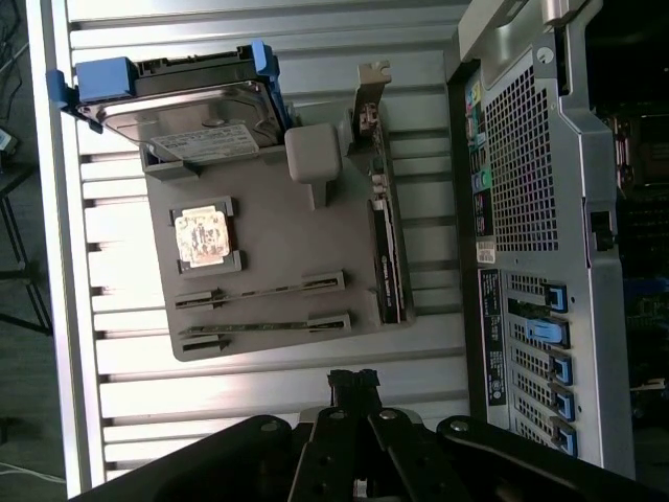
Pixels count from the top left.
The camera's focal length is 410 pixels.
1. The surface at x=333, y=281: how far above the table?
It's 29 millimeters up.
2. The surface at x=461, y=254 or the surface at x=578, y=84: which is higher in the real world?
The surface at x=578, y=84 is higher.
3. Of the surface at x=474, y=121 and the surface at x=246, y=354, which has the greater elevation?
The surface at x=474, y=121 is higher.
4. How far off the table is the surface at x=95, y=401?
Its height is 0 millimeters.
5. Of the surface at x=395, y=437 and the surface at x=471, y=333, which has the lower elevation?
It's the surface at x=471, y=333.
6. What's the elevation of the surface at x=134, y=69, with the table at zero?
It's 158 millimeters up.
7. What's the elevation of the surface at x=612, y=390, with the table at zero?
Its height is 170 millimeters.
